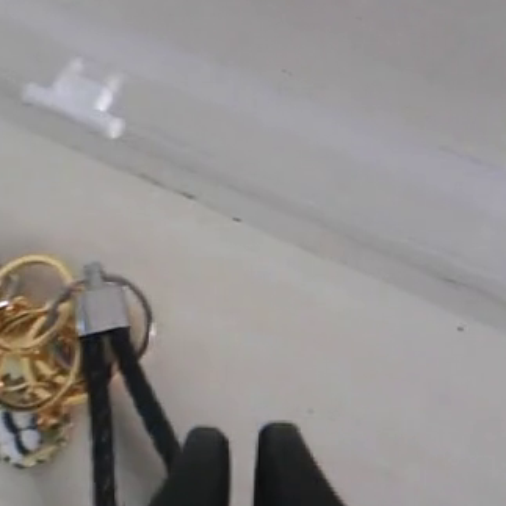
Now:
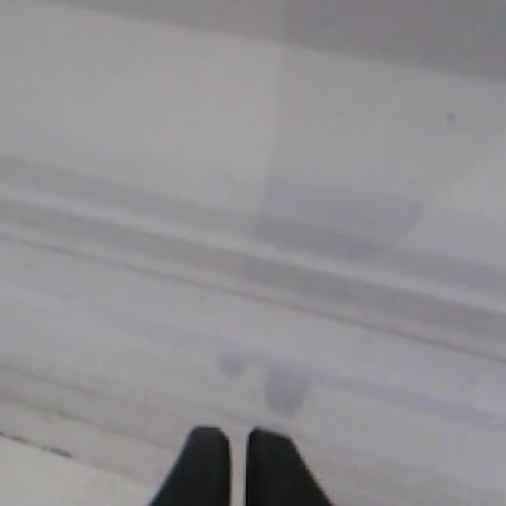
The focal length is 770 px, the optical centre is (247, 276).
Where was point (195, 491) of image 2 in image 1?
on the gripper
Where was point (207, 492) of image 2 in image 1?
on the gripper
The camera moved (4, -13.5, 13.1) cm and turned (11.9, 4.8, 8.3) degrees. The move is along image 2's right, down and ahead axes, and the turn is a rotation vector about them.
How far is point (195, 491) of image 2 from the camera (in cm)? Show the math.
Same point in image 1: it moves with the camera, so can't triangulate
Depth ≈ 9.4 cm
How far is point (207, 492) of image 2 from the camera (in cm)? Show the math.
Same point in image 1: it moves with the camera, so can't triangulate
Depth ≈ 9.4 cm
